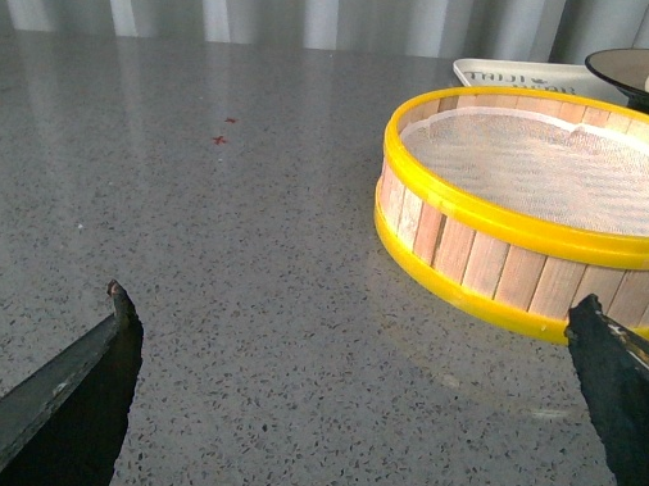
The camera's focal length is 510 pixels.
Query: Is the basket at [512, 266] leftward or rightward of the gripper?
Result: right
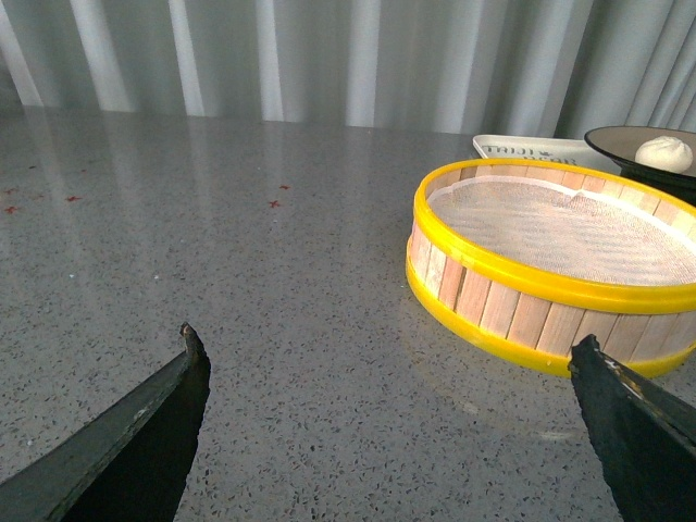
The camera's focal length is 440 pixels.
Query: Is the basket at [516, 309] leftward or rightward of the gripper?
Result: right
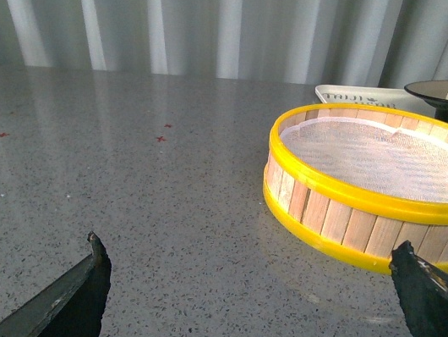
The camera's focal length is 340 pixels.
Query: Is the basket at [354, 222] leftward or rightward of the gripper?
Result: right
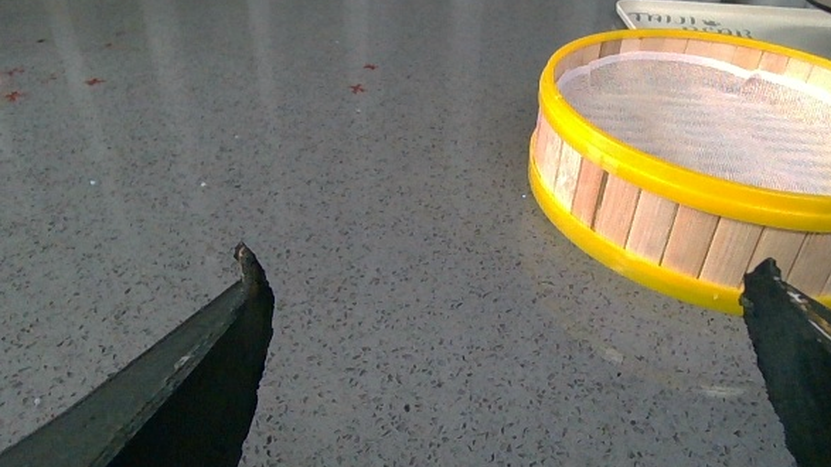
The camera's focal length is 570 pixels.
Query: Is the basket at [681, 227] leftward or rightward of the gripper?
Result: right
